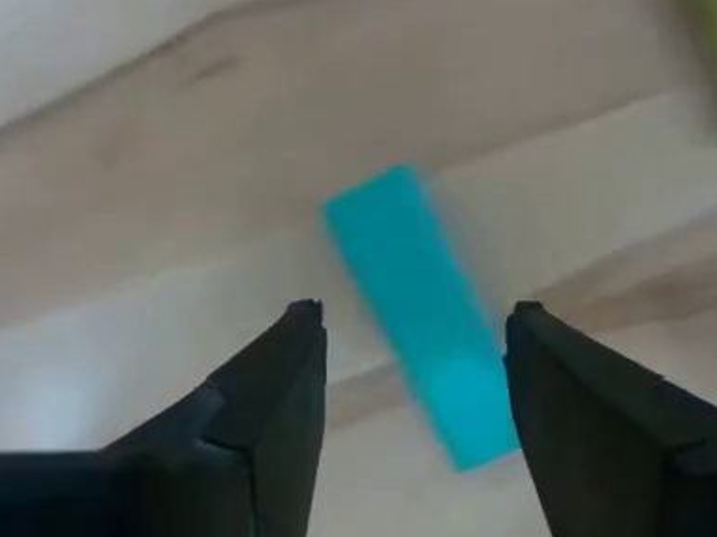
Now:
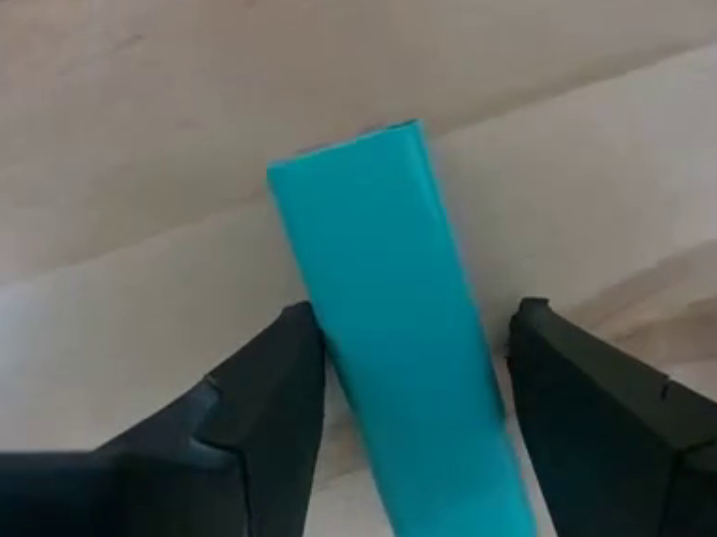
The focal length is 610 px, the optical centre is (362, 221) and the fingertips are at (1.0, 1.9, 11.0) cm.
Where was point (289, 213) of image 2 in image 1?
[339, 234]
